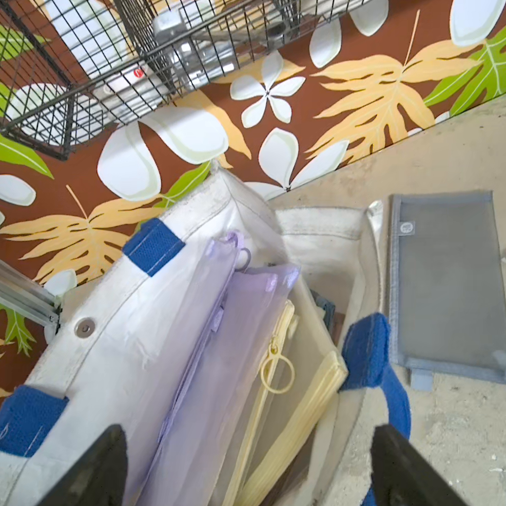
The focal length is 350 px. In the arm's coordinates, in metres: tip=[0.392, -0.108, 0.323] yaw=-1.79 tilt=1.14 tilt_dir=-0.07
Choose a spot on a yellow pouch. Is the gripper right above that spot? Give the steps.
Yellow pouch: pixel (298, 372)
Going straight down, the gripper lands at: (309, 482)
Error right in the image ≈ -0.005 m
Error up in the image ≈ 0.058 m
Image right, in the arm's axes = (cos(yaw), sin(yaw)) = (cos(-1.79), sin(-1.79)) = (-0.217, -0.976)
Image up, in the arm's axes = (-sin(yaw), cos(yaw)) = (0.976, -0.217)
Move = error right × image right + error up × image up = -0.005 × (-0.217, -0.976) + 0.058 × (0.976, -0.217) = (0.058, -0.008) m
New position = tip + move = (0.392, -0.108) + (0.058, -0.008) = (0.450, -0.116) m
Length of the move = √(0.058² + (-0.008)²) = 0.059 m
Lined up (within 0.02 m)? 0.059 ≥ 0.02, so no
